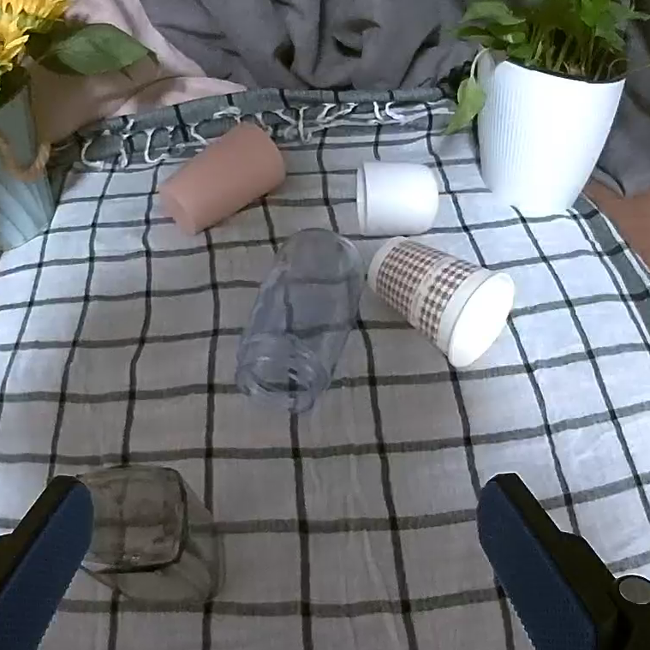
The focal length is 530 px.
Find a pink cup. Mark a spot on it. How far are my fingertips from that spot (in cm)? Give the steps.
Where the fingertips would meet: at (288, 480), depth ≈ 12.9 cm
Pink cup: at (235, 169), depth ≈ 46.8 cm
Ahead = object depth − fingertip depth = 46.8 − 12.9 = 33.9 cm
Right of the fingertips ≈ -4.5 cm
Down from the fingertips ≈ -18.8 cm
Distance = √(ahead² + right² + down²) = √(33.9² + (-4.5)² + (-18.8)²) = 39.0 cm
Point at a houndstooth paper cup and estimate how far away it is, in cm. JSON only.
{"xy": [455, 301], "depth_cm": 33.1}
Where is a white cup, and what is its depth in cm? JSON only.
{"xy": [397, 196], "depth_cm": 42.1}
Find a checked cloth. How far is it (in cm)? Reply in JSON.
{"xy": [360, 637], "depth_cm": 26.3}
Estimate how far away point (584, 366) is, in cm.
35.5
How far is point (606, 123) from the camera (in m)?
0.380
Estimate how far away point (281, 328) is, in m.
0.330
